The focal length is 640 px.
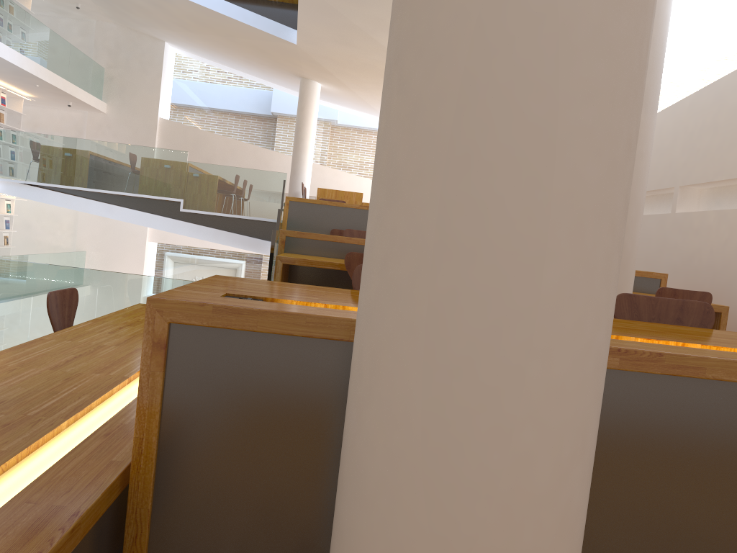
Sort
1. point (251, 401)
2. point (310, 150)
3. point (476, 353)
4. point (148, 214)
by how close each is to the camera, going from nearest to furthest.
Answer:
point (476, 353) < point (251, 401) < point (148, 214) < point (310, 150)

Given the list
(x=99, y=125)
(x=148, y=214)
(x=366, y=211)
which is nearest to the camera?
(x=366, y=211)

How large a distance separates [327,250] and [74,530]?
159 inches

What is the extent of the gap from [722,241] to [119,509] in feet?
17.9

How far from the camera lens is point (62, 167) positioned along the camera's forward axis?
33.3 feet

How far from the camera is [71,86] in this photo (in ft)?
40.7

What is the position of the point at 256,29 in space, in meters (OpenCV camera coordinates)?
(-1.80, -3.97, 10.24)

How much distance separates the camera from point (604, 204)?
3.05 ft

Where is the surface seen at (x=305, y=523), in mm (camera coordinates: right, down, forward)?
(-136, 532, 1373)

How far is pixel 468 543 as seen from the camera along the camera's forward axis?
3.01ft

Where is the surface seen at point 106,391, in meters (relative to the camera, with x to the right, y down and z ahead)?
(-0.80, 0.35, 1.94)

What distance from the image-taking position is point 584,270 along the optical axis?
0.92 m

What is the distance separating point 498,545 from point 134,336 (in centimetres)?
230

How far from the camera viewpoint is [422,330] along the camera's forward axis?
0.93 meters

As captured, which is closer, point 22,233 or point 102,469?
point 102,469

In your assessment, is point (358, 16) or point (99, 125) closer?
point (358, 16)

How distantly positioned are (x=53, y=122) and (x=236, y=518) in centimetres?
1524

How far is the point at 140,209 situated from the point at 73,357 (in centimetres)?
872

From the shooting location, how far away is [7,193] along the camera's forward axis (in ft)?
33.3

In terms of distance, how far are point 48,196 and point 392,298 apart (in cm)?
1062

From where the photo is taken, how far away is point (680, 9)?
5984 millimetres

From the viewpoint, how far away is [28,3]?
1294cm
